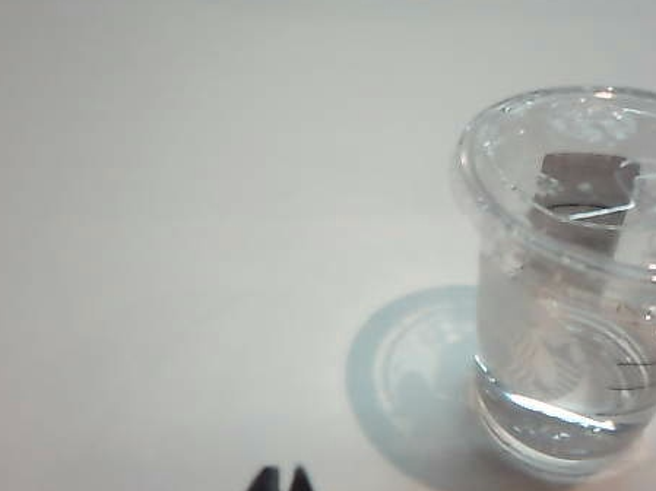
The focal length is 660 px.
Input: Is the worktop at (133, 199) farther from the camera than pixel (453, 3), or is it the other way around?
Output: pixel (453, 3)
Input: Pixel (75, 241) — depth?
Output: 33.1 cm
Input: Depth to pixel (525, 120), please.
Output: 20.4 cm
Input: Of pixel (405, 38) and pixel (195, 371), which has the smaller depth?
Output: pixel (195, 371)
